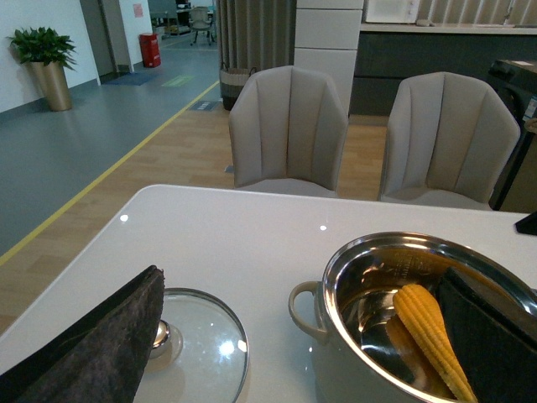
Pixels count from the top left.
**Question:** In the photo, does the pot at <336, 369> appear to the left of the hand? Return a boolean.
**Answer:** false

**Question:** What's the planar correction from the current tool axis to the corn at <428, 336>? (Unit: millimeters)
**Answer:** 181 right, 259 down

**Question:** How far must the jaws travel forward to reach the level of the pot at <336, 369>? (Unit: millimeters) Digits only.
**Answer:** 132

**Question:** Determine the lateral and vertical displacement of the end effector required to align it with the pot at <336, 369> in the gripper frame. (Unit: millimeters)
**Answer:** 61 right, 243 down

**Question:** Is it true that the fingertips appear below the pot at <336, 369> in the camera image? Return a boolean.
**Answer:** false

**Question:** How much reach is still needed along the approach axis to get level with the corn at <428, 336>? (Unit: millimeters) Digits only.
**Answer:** 185

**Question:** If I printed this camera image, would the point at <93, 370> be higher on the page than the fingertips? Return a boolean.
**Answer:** false

